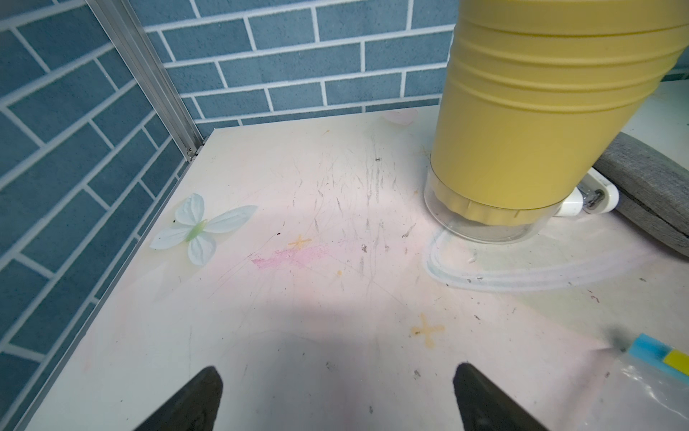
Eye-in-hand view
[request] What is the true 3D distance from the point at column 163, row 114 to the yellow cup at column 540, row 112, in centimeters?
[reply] 44.7
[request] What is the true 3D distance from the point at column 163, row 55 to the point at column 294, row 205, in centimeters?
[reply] 30.5
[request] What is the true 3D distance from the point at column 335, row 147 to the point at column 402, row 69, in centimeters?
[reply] 14.9
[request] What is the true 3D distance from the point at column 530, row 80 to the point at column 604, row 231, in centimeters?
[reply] 17.3
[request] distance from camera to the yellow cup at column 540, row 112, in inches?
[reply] 4.9
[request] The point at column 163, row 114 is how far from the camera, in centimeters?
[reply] 36.1
